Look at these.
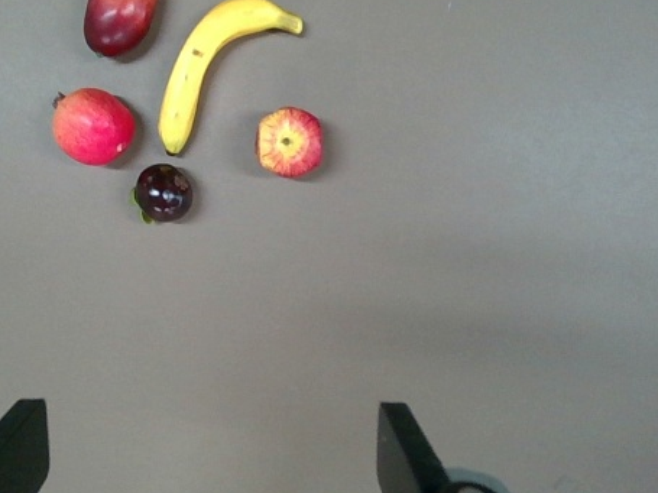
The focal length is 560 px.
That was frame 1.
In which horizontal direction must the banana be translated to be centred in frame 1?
right

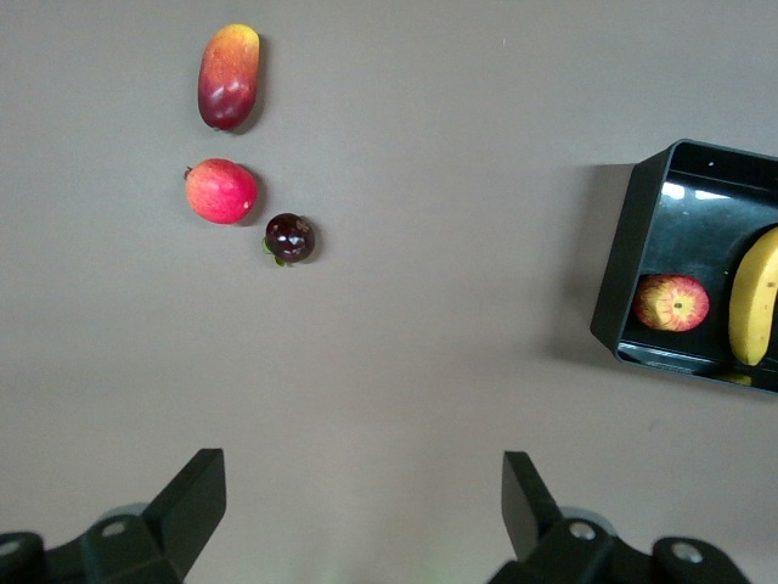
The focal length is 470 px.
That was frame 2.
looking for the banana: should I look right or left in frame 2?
right

